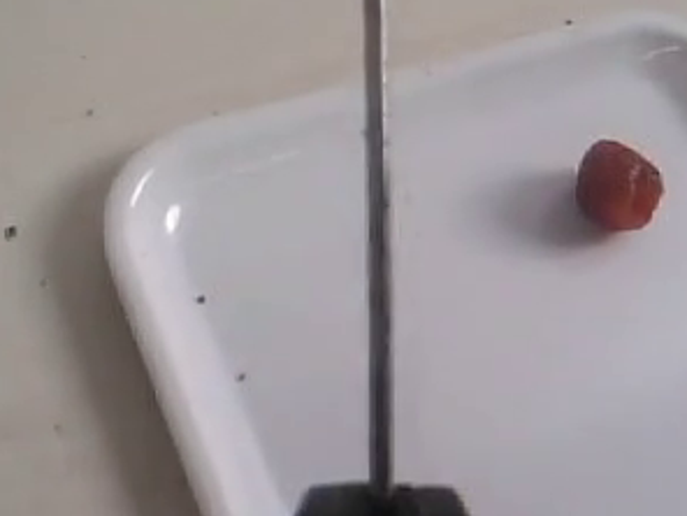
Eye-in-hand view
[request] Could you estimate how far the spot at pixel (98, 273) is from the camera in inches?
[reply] 11.2 inches
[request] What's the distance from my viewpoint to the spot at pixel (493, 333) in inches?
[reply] 11.6 inches
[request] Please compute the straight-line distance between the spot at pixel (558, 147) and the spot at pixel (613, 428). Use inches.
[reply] 3.3 inches
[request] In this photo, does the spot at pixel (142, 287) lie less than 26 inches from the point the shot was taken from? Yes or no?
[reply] yes
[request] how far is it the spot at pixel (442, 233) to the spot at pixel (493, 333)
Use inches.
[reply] 1.2 inches
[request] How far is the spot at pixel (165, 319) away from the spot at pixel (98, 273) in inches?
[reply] 0.9 inches
